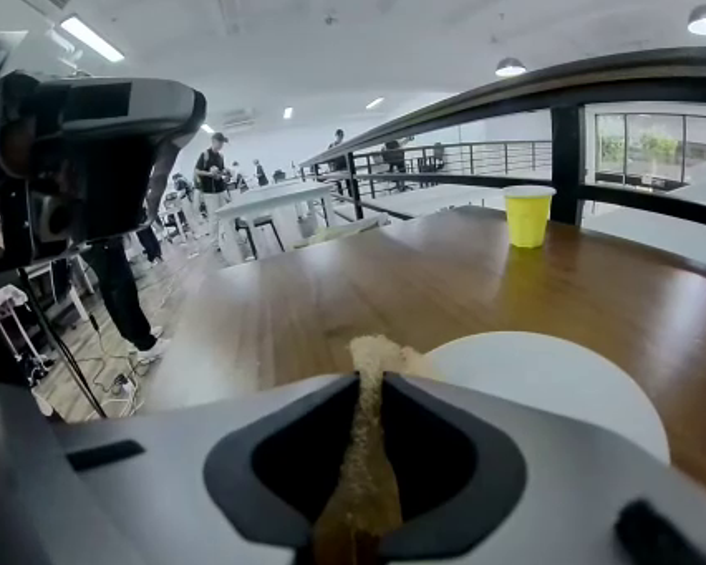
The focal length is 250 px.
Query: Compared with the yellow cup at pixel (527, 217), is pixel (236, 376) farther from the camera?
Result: no
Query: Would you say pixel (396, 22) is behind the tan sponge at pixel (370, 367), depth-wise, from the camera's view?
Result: yes
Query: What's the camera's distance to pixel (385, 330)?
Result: 213 millimeters
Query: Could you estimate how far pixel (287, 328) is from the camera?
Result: 240 millimeters
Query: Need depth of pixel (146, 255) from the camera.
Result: 3489 millimeters
